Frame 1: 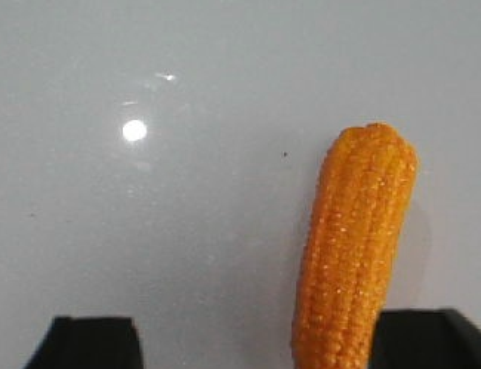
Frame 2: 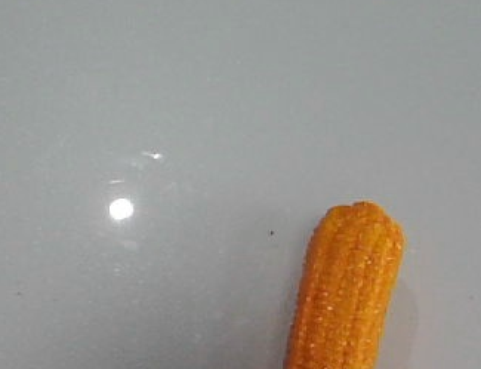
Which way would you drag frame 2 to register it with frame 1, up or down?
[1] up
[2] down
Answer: [1]
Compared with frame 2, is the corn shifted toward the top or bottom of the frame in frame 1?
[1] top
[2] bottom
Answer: [1]
